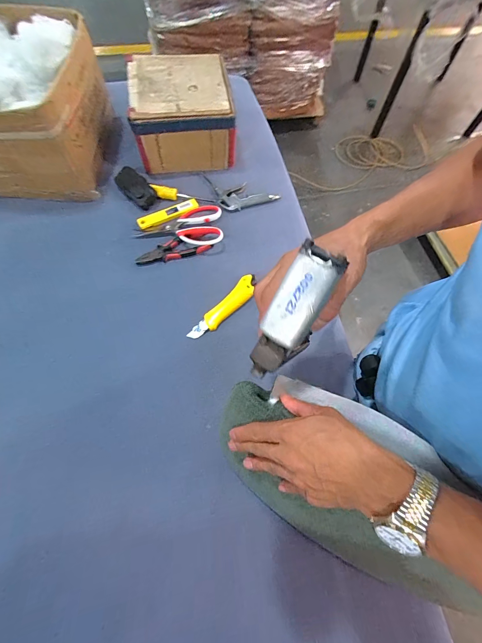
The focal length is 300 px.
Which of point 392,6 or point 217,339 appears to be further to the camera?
point 392,6

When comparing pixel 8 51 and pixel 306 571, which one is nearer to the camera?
pixel 306 571

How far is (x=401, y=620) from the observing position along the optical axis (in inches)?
16.05

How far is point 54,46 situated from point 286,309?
0.676m

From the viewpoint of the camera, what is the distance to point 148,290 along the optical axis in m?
0.582

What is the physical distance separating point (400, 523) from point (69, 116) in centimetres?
75.5

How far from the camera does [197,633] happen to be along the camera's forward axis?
0.385m

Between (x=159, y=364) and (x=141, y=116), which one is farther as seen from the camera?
(x=141, y=116)

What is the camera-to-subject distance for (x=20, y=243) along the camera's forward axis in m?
0.597

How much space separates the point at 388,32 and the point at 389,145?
635 millimetres

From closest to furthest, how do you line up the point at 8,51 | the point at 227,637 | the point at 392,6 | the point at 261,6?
the point at 227,637
the point at 8,51
the point at 261,6
the point at 392,6

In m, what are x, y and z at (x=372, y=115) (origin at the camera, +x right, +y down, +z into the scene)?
(0.889, -1.397, 2.007)

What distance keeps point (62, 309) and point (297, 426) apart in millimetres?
486

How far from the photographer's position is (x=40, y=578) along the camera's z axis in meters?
0.389

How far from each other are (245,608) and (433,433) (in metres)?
0.353

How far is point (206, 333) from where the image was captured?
54.3 cm

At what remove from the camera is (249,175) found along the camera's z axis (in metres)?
0.701

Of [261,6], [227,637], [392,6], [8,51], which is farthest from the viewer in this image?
[392,6]

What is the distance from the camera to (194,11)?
1340 millimetres

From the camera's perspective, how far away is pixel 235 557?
419mm

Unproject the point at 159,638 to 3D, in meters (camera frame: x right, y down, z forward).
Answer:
(-0.104, 0.404, 0.377)

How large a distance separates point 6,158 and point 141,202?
0.248m

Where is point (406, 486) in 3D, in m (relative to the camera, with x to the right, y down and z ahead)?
(0.126, 0.126, 0.226)
